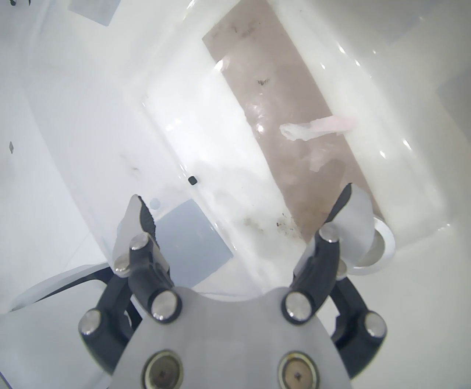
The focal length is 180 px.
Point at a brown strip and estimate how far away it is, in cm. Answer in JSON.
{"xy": [275, 73], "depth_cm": 13.5}
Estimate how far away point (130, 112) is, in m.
0.20
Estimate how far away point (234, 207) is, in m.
0.17
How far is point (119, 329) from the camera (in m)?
0.06
